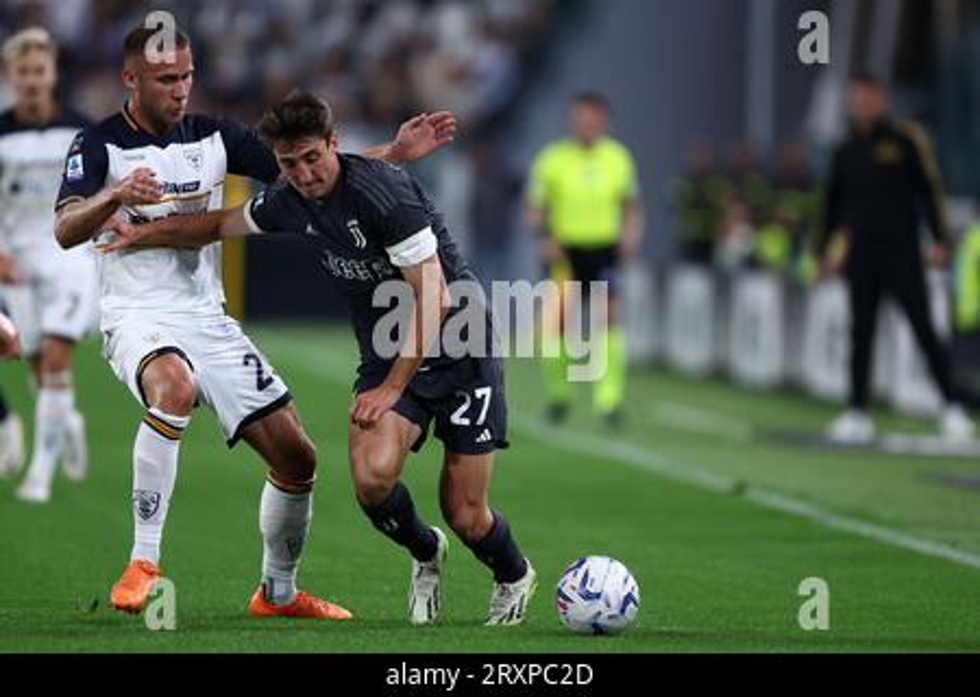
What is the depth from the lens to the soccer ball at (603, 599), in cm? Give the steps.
Edges: (555, 594), (640, 594)
Real size parallel to the image plane ≈ 30.5 cm
Apparent size = 640 - 555 = 85 px
Focal length ≈ 2480 px
Distance = focal length · real size / apparent size = 2480 · 30.5 / 85 = 889.9 cm
